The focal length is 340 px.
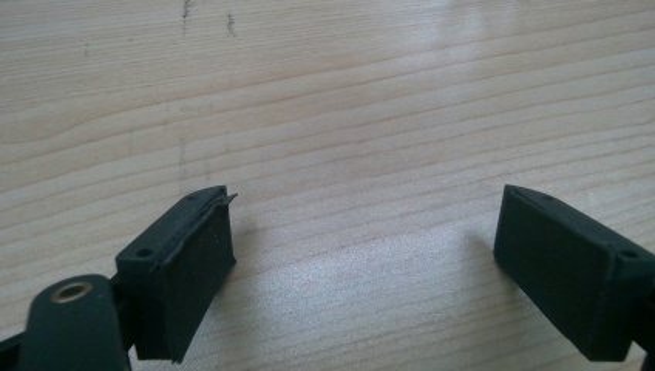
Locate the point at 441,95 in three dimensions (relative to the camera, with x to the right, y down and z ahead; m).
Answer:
(0.046, -0.037, 0.137)

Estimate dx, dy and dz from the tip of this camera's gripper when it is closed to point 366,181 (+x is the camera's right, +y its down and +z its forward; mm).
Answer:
(4, -9, 7)

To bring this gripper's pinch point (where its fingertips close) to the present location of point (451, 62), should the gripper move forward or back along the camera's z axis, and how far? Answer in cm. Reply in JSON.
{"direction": "forward", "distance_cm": 3.1}

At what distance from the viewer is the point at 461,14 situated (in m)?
0.158

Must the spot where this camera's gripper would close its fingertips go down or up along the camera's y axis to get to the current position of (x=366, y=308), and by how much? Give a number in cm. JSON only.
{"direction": "down", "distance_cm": 3.0}

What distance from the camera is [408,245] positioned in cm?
11.0

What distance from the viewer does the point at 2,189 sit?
0.121 meters

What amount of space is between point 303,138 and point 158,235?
2.85 inches

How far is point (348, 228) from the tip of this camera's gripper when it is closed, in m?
0.007

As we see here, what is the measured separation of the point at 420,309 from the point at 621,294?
51 millimetres

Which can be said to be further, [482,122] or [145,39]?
[145,39]

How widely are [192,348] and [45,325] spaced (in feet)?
0.176

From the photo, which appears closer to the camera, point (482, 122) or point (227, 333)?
point (227, 333)

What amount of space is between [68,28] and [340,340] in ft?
0.609

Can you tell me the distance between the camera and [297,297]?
0.338 ft

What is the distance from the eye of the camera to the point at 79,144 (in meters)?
0.129

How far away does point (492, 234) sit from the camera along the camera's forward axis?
0.367ft

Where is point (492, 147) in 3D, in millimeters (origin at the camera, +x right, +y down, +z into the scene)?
(62, -14, 126)

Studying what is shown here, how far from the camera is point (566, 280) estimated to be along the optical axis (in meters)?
0.070

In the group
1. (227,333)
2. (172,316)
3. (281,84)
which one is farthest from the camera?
(281,84)

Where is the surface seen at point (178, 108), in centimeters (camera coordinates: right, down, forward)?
(-6.1, -3.1, 13.6)

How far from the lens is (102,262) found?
10.8 cm

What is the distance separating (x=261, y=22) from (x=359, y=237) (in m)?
0.113

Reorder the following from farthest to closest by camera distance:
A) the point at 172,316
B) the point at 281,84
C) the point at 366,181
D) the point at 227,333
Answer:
the point at 281,84
the point at 366,181
the point at 227,333
the point at 172,316

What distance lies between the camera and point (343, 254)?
109 millimetres

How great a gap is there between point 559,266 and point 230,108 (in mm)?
120
